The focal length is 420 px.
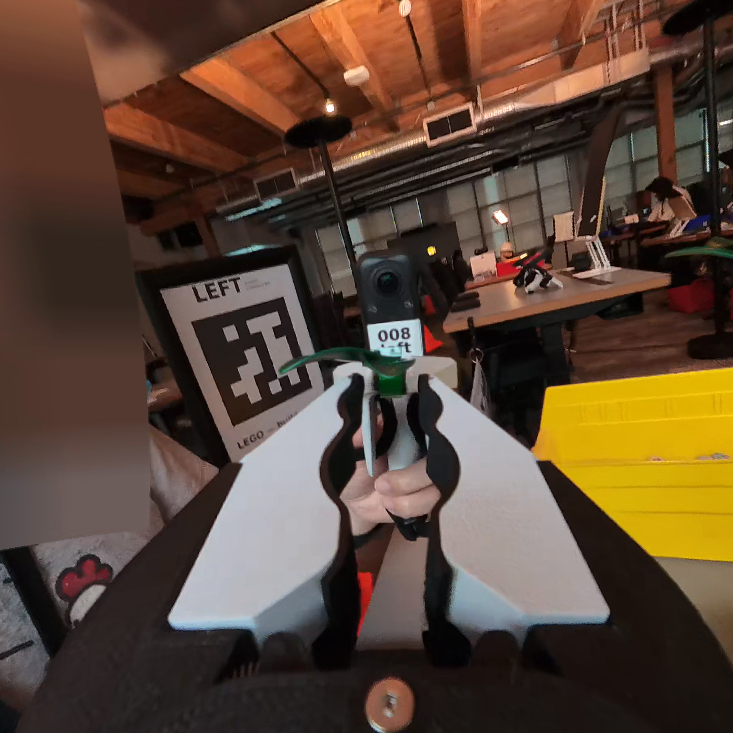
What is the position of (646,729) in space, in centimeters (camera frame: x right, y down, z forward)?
(3.2, 4.2, 4.1)

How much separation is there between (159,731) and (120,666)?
15 mm

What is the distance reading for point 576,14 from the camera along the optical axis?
16.761ft

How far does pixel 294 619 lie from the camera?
6.4cm

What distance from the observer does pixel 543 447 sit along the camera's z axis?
0.47 m

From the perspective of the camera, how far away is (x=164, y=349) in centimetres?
54.6

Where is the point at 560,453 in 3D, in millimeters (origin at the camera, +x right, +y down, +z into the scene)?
(264, 122, 533)

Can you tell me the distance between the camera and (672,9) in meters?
4.96

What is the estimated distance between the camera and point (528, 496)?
8.0cm

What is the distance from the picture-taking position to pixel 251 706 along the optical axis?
0.153ft

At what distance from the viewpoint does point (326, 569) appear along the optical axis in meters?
0.07

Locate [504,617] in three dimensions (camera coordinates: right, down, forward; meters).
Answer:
(0.022, 0.039, 0.059)

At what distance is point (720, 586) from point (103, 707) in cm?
41.0

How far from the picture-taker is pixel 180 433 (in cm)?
274.3
